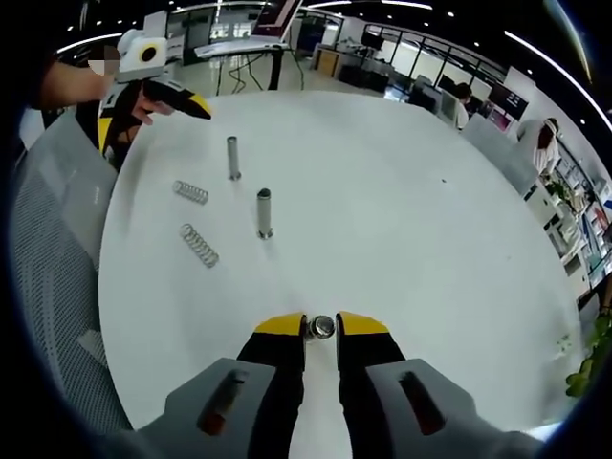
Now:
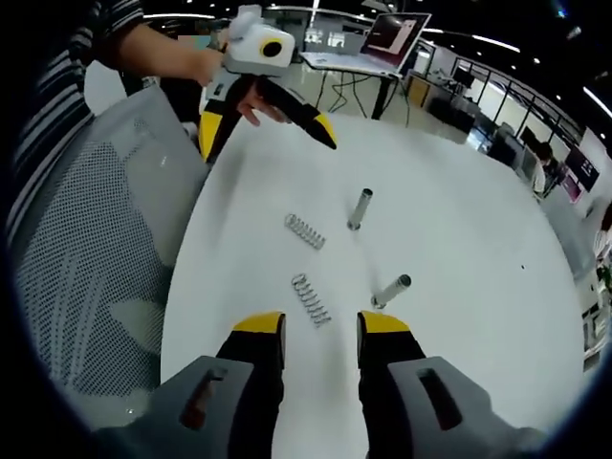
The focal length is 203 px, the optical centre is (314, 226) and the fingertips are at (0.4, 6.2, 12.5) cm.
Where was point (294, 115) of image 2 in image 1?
[174, 103]
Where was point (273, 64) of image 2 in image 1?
[151, 66]
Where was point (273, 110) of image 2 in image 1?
[159, 105]
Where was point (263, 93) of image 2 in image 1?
[148, 93]
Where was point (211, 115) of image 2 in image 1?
[104, 119]
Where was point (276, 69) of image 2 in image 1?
[155, 69]
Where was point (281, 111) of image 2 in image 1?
[165, 103]
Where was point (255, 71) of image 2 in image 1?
[139, 76]
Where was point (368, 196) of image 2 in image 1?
[234, 142]
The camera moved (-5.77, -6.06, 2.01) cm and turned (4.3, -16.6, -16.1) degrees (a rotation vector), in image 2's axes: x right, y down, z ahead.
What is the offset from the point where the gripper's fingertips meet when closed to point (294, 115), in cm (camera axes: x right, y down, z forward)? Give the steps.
Match in image 1: (174, 103)
Lens distortion: too large to triangulate
Depth by eye ≈ 22.7 cm
Right of the camera ≈ -2.6 cm
Down from the camera ≈ -14.0 cm
From the fingertips = (right, down, depth) - fingertips = (-2.6, -14.0, 22.7) - (0.4, 6.2, 12.5) = (-3.0, -20.2, 10.2) cm
Is that point where the fingertips would close? no
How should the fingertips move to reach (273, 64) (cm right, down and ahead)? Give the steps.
Match in image 1: (151, 66)
Lens distortion: too large to triangulate
Depth by eye ≈ 18.0 cm
Right of the camera ≈ -4.9 cm
Down from the camera ≈ -19.2 cm
From the fingertips = (right, down, depth) - fingertips = (-4.9, -19.2, 18.0) - (0.4, 6.2, 12.5) = (-5.3, -25.4, 5.5) cm
Is that point where the fingertips would close? no
